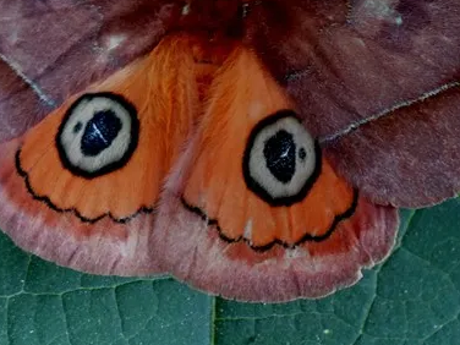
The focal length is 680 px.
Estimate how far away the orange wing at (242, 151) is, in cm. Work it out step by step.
Endpoints: (217, 71), (386, 258)
True size ≈ 3.1 cm
Apparent size = √((386 - 217)² + (258 - 71)²) = 252 px
Distance from the camera = focal length · true size / apparent size = 680 · 3.1 / 252 = 8.4 cm
